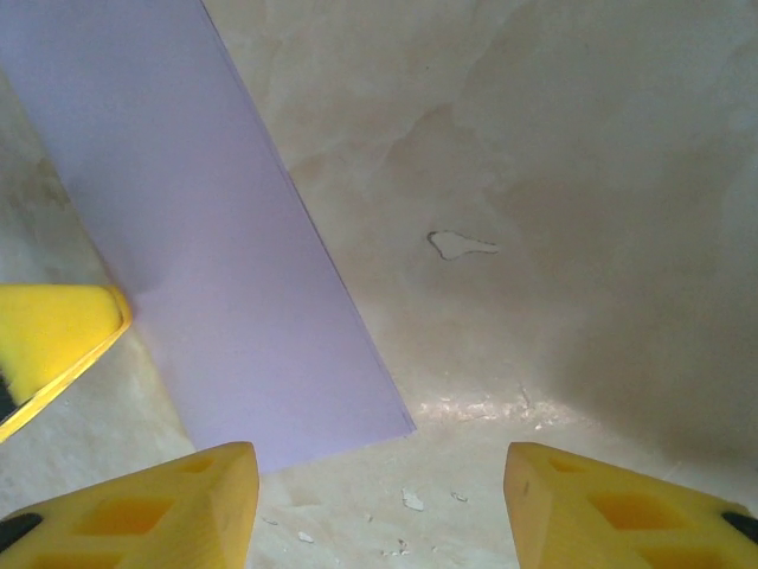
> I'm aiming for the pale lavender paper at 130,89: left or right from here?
Left, that's it.
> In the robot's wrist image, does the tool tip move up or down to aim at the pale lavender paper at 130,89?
Up, in its own frame.
